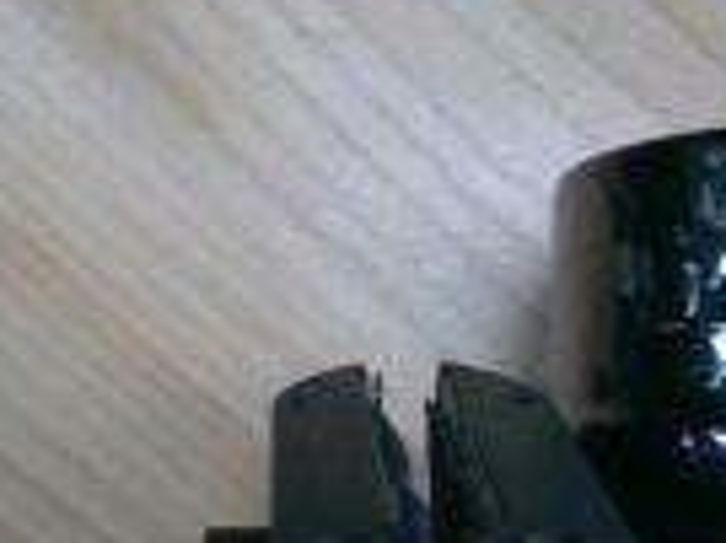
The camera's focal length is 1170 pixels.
Depth of point (233, 341) from the viewer? Roughly is fine. Answer in a sentence.
The camera is 131 millimeters from point (233, 341).
Is the camera more than 100 millimeters away from point (384, 88)? Answer yes or no.
yes
Can you tell how far point (2, 427) is from the camera? Roughly is fine. Answer in a sentence.
The depth is 130 millimeters.
Which object has the greater depth, point (680, 293) or point (250, 362)? Answer in a sentence.
The more distant is point (250, 362).
Check whether the distance from the camera to point (83, 282) is below 240 millimeters. Answer yes or no.
yes
From the camera, how far is point (680, 29)? Roughly is fine. Tell me briefly.
Around 138 millimeters.
Give an estimate of the distance between point (680, 29) and point (250, 362). Roughly is fine. Tell me briefly.
Straight line: 62 millimeters.
